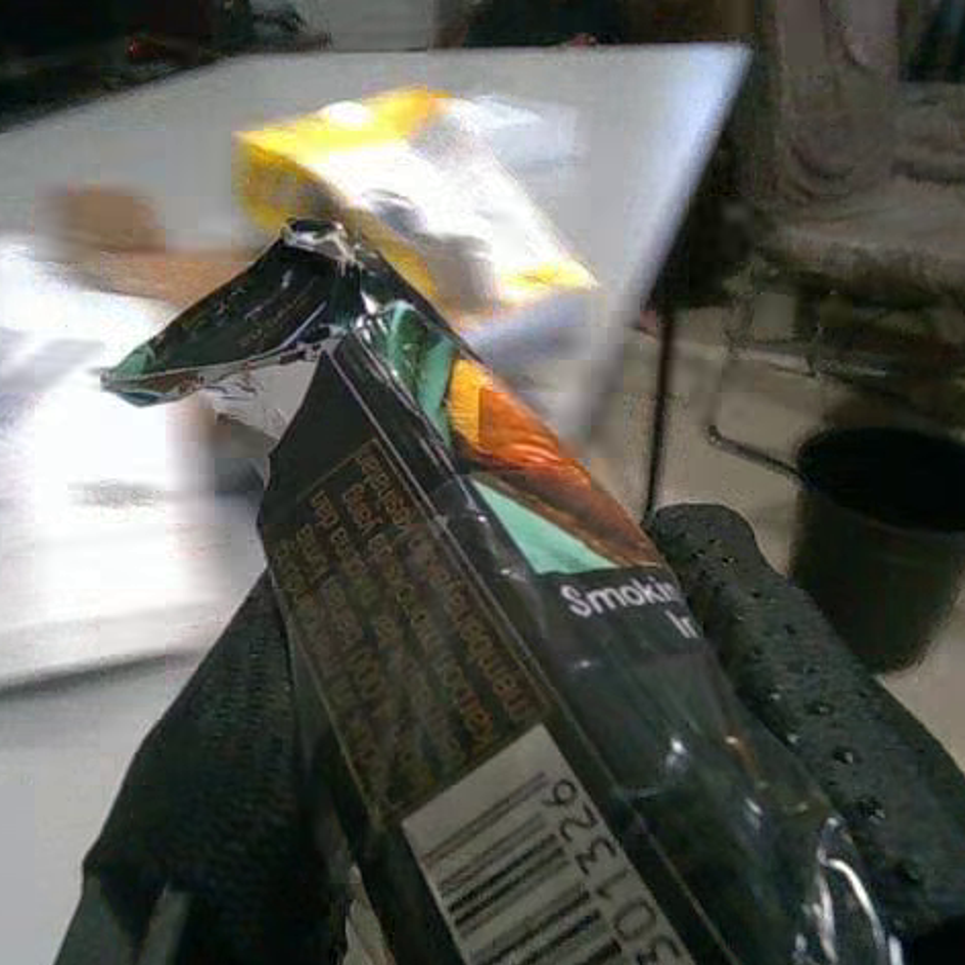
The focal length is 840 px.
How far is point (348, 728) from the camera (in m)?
0.062
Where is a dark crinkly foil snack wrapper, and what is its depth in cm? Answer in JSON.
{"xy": [553, 786], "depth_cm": 5.5}
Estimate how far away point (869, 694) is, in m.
0.061
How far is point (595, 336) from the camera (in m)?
0.353
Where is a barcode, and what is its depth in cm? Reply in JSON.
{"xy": [542, 900], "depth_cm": 5.5}
